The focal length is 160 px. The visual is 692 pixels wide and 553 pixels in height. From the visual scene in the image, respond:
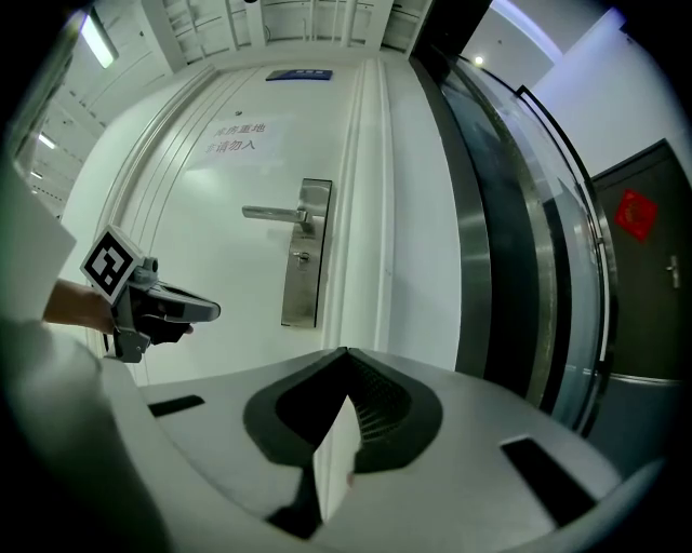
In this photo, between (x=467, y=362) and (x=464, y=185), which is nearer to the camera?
(x=467, y=362)

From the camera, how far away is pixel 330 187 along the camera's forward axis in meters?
0.35

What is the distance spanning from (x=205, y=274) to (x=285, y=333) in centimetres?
23.1

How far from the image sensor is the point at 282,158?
362 millimetres

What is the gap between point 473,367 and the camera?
0.877ft

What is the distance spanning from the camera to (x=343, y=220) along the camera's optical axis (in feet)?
1.04

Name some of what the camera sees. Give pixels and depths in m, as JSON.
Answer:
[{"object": "key", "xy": [302, 258], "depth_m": 0.321}]

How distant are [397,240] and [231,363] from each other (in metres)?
0.45

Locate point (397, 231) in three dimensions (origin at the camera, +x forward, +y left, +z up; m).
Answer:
(0.332, -0.105, 0.085)

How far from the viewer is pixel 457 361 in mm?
307

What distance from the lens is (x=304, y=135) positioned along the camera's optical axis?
0.38 m

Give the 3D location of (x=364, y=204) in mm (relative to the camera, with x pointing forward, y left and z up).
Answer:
(315, -35, 136)

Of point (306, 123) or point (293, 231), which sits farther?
point (306, 123)

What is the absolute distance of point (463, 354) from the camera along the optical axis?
298mm

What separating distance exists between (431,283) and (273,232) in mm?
361

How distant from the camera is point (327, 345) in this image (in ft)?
0.94

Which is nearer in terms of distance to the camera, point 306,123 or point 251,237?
point 251,237

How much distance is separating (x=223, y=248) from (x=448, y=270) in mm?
512
